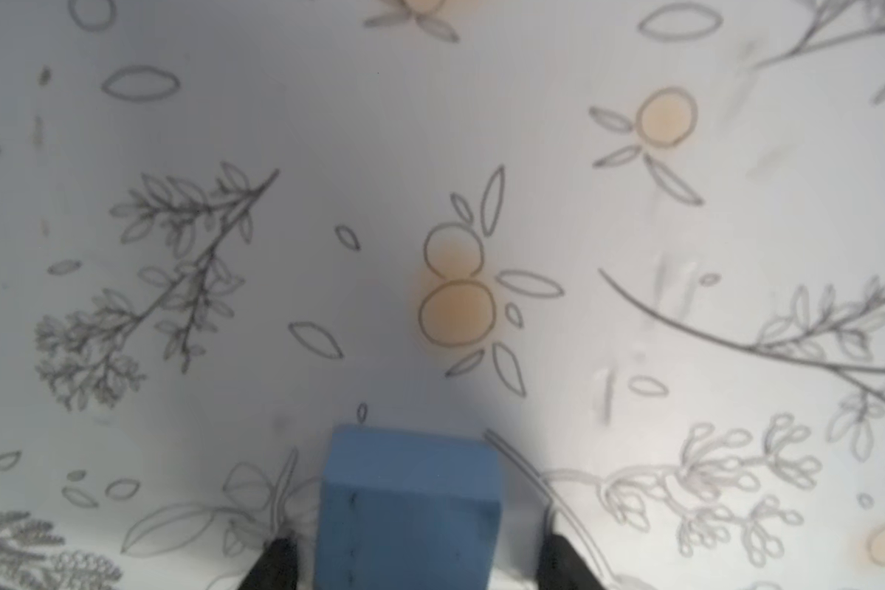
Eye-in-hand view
In the wrist cam, what up/down offset separates the end effector's pointing axis from the light blue block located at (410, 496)?
That's 2.3cm up, gripper frame.
